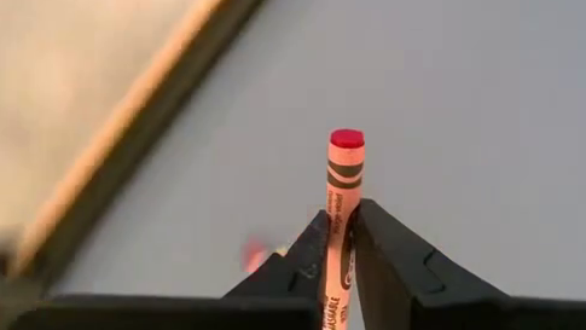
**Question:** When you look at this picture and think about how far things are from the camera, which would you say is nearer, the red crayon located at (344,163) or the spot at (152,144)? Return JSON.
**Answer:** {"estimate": "red crayon located at (344,163)"}

